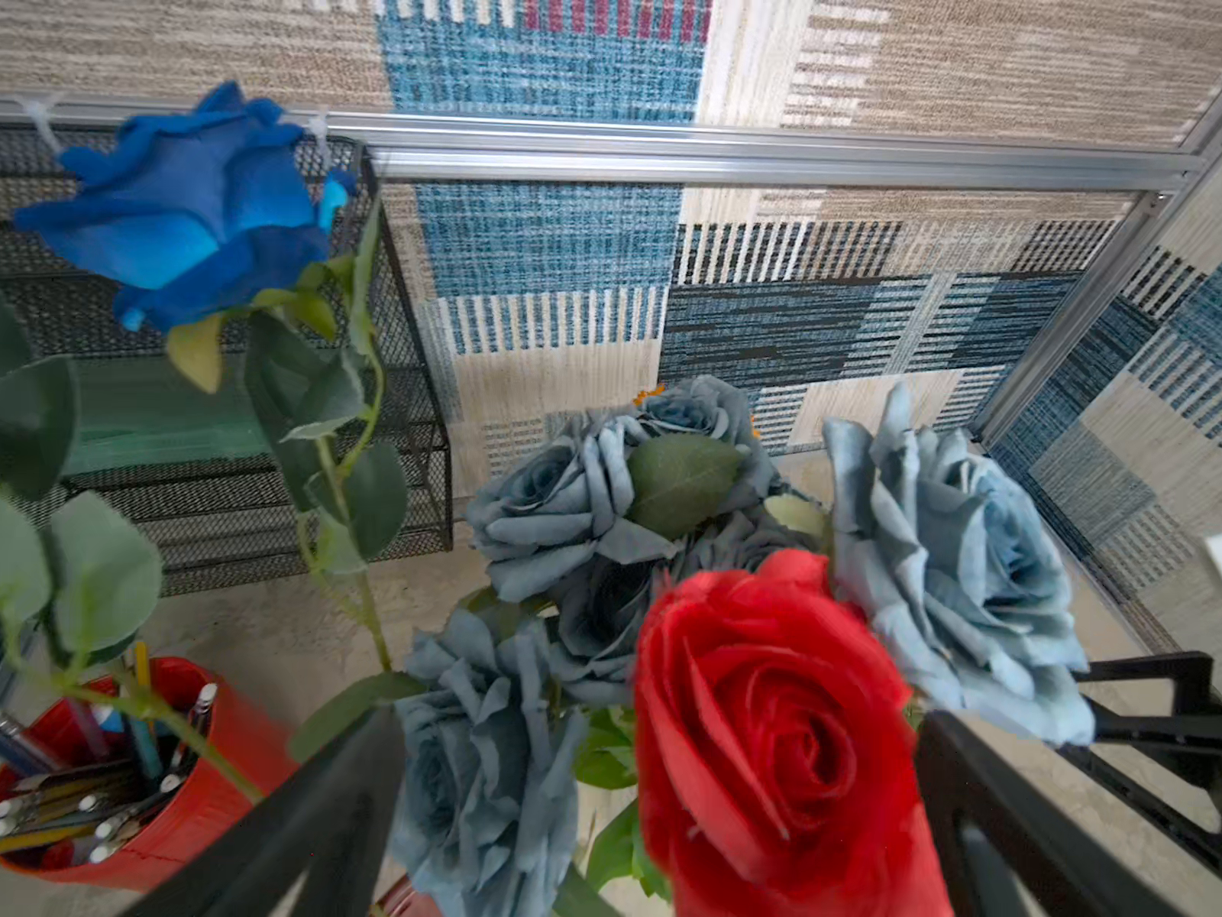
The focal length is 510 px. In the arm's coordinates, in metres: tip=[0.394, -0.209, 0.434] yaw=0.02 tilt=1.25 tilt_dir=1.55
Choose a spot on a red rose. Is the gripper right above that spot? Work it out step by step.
Red rose: pixel (777, 785)
Going straight down, the gripper lands at: (673, 741)
Offset right in the image ~ 0.021 m
Offset up in the image ~ -0.004 m
Image right, in the arm's axes = (cos(yaw), sin(yaw)) = (cos(0.02), sin(0.02)) = (1.000, 0.020)
Image up, in the arm's axes = (-sin(yaw), cos(yaw)) = (-0.020, 1.000)
Move = offset right * image right + offset up * image up = 0.021 * (1.000, 0.020) + (-0.004) * (-0.020, 1.000) = (0.021, -0.004) m
Goal = tip + move = (0.394, -0.209) + (0.021, -0.004) = (0.415, -0.213) m
Distance to move = sqrt(0.021**2 + (-0.004)**2) = 0.021 m
Lined up (within 0.02 m)? 0.021 >= 0.02, so no
